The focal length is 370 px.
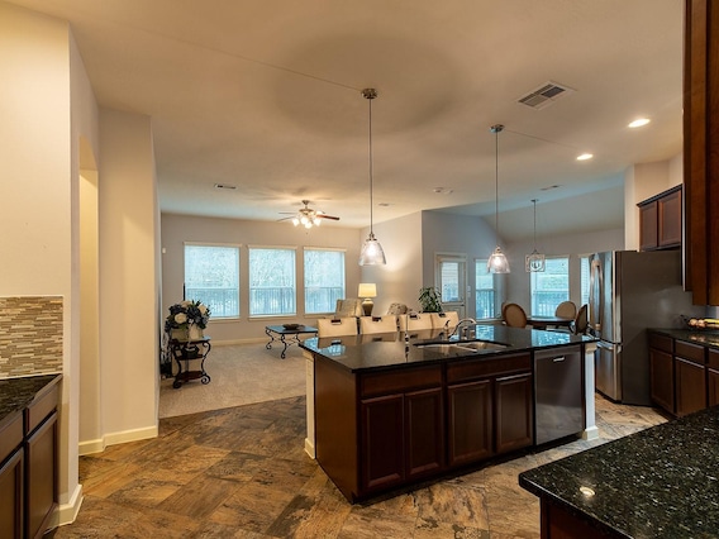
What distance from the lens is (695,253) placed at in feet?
2.23

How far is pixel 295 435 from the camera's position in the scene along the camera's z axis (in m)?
3.40

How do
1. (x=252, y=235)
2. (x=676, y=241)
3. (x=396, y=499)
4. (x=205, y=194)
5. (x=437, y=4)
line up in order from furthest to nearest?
(x=252, y=235) > (x=205, y=194) > (x=676, y=241) > (x=396, y=499) > (x=437, y=4)

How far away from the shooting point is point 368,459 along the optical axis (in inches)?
91.0

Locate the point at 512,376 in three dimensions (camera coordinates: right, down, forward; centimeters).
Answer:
(117, 83, 285)

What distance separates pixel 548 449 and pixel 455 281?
5464 mm

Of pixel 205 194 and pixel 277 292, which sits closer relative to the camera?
pixel 205 194

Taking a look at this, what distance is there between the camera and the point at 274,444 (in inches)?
127

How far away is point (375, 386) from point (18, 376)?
6.63 ft

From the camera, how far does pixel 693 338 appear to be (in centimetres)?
346

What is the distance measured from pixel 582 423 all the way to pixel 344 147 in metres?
3.53

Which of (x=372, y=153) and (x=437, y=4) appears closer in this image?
(x=437, y=4)

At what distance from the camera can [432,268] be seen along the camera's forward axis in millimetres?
7863

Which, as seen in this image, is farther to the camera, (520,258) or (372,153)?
(520,258)

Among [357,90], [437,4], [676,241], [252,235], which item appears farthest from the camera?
[252,235]

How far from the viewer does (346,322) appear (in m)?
4.21

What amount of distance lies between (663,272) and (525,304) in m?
4.94

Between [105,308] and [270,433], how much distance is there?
1.84 m

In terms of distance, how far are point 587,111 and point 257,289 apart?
7254mm

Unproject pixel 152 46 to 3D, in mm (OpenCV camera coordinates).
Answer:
(-1310, -1412, 2301)

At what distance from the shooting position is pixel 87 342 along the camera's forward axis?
3009 mm

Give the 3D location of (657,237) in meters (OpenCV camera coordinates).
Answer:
(3.42, -0.37, 4.26)

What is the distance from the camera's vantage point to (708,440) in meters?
1.24
